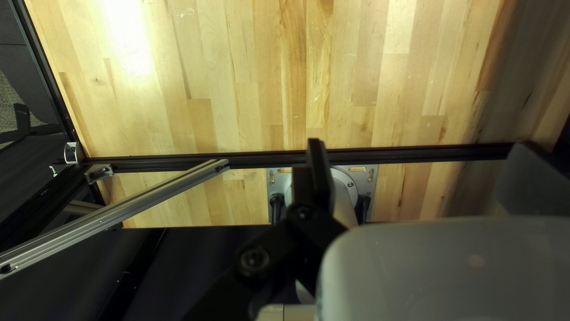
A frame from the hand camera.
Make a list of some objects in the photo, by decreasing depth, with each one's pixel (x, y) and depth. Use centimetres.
black metal rail: [118, 304]; 68.3 cm
silver metal bracket: [74, 153]; 50.3 cm
black metal rail: [431, 153]; 50.1 cm
silver metal bracket: [95, 174]; 49.1 cm
black metal rail: [27, 28]; 41.9 cm
black metal rail: [27, 221]; 39.5 cm
silver aluminum extrusion bar: [20, 256]; 31.9 cm

